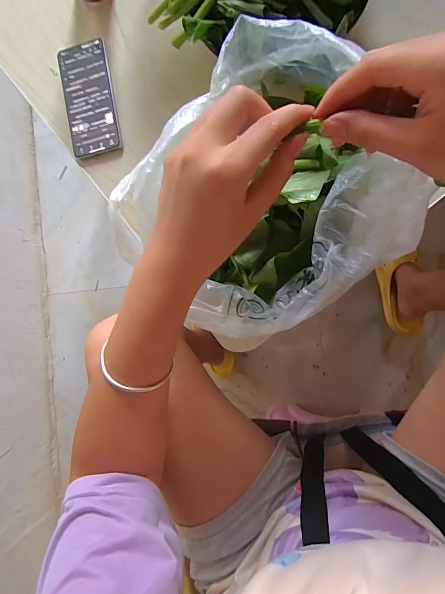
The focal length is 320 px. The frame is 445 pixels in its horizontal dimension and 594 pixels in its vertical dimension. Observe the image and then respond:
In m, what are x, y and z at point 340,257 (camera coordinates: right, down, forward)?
(0.107, -0.036, 0.293)

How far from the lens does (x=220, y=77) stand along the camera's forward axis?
0.300 meters

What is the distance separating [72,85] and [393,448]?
2.245ft

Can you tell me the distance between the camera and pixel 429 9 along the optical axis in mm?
390

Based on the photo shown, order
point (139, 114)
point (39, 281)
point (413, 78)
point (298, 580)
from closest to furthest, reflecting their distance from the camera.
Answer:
point (413, 78)
point (298, 580)
point (139, 114)
point (39, 281)

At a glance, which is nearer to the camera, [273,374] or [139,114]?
[139,114]

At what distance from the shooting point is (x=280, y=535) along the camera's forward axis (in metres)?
0.370

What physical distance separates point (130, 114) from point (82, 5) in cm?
19.1

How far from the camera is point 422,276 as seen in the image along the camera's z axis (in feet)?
2.038

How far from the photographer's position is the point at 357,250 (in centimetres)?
29.7

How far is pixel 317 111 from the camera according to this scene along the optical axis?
21.0 cm

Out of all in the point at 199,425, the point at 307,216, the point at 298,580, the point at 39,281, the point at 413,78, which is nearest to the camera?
the point at 413,78

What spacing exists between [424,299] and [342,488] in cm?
40.4

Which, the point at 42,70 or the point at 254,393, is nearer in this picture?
the point at 42,70

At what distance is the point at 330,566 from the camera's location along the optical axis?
9.91 inches

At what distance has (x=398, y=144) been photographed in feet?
0.609

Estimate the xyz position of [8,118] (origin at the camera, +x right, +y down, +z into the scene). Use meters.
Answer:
(-0.609, -0.507, 0.917)

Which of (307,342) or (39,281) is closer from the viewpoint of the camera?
(307,342)

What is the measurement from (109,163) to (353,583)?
0.534 m

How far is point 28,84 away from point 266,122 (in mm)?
493

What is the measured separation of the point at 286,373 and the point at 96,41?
0.755 metres

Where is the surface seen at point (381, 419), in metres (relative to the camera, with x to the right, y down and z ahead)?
(0.279, 0.216, 0.568)

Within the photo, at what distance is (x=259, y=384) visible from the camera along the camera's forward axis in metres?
0.840
